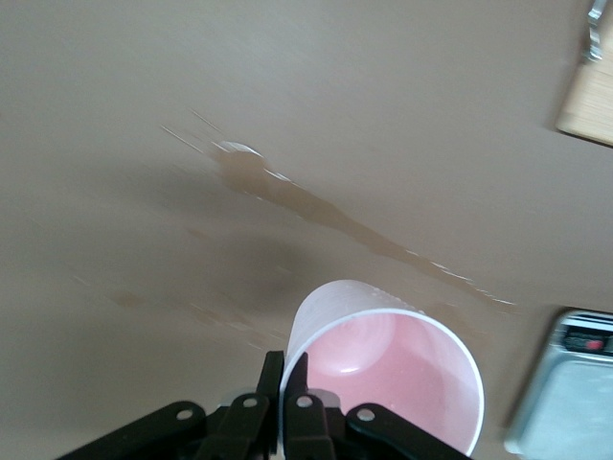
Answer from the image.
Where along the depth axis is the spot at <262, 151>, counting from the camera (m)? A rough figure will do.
0.33 m
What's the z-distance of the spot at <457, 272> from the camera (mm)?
395 mm
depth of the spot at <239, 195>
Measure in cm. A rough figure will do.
34 cm
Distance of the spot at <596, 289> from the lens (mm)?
427 mm
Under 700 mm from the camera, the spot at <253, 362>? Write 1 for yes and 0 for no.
1
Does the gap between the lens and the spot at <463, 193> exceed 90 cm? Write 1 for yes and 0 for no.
0
